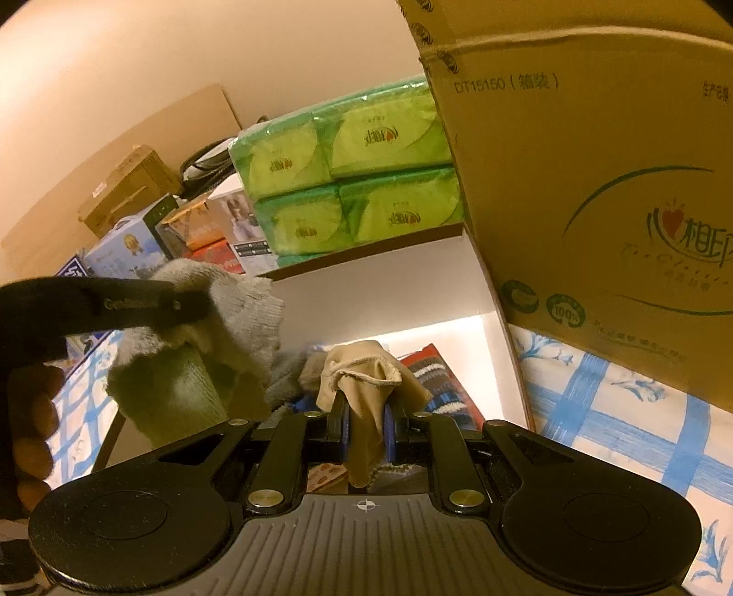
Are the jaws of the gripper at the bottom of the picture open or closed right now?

Closed on some fabric

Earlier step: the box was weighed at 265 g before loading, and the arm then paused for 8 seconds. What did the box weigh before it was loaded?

265 g

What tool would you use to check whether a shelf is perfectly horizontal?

A spirit level

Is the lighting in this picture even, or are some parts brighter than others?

It is uneven, with a bright patch inside the open box and dimmer areas around it.

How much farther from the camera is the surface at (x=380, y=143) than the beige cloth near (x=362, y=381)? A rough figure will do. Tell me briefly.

by 178 mm

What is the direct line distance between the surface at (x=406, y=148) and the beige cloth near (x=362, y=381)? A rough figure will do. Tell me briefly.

approx 248 mm

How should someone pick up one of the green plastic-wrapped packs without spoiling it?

Hold it gently so the wrapping doesn't tear

